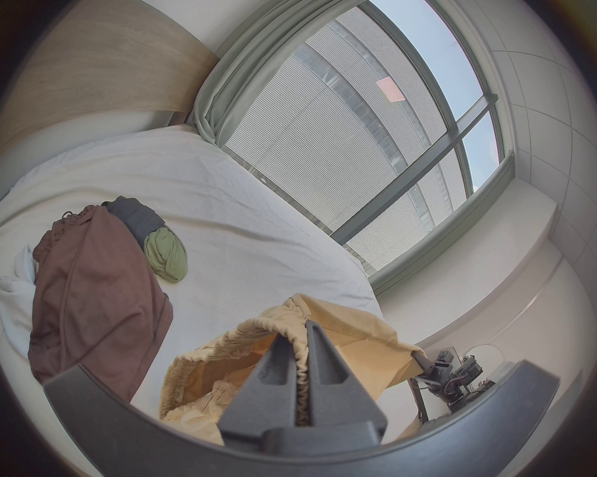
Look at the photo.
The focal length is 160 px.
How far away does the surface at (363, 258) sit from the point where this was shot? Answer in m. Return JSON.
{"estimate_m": 1.7}
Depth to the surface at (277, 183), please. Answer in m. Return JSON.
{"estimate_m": 1.3}
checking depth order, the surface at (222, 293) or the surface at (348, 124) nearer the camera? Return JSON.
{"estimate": "surface at (222, 293)"}
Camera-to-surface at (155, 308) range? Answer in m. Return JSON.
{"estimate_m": 0.2}
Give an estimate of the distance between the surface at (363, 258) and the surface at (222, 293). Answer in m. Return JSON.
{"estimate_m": 1.6}
